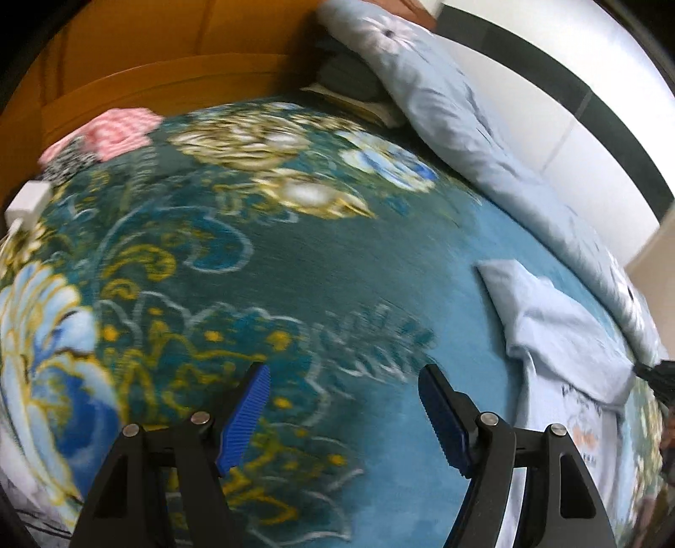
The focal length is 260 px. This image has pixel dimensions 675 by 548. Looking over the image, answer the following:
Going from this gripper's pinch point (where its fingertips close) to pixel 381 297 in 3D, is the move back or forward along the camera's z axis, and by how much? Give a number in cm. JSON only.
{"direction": "forward", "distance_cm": 6.7}

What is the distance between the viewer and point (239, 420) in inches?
3.00

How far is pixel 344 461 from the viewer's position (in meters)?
0.12

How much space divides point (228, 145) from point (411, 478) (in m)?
0.39

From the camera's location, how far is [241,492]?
0.09 metres

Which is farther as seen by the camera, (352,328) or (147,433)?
(352,328)

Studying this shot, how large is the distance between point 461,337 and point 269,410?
158mm

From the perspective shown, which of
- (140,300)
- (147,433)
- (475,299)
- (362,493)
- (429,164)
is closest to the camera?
(147,433)

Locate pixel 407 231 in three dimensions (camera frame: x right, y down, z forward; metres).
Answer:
(0.072, -0.070, 0.269)

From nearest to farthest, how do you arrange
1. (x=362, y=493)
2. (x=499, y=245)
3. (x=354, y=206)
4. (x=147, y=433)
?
(x=147, y=433), (x=362, y=493), (x=354, y=206), (x=499, y=245)

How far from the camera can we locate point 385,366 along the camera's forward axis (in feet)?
0.53

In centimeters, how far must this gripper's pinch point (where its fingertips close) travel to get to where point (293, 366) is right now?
3.0

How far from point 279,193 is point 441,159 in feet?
1.24

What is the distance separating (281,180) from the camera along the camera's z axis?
0.26 metres

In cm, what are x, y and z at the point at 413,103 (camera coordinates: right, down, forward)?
(14.2, -37.9, 38.8)

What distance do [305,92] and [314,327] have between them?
65.6 centimetres

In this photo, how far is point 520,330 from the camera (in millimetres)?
196

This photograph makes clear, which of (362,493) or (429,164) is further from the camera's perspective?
(429,164)

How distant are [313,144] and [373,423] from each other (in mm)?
373

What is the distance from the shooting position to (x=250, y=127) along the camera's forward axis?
1.081 ft

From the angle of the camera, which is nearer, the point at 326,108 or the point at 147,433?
the point at 147,433

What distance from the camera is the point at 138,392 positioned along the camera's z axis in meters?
0.10

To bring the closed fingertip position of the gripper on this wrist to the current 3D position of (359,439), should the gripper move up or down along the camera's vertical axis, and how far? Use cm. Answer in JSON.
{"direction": "down", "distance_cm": 4.4}

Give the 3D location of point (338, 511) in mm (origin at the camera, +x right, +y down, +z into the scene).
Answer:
(-1, 109, 98)

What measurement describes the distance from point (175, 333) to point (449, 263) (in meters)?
0.26

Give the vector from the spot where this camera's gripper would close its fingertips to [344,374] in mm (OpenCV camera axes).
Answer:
(3, 12, 19)

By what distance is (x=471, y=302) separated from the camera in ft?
0.75
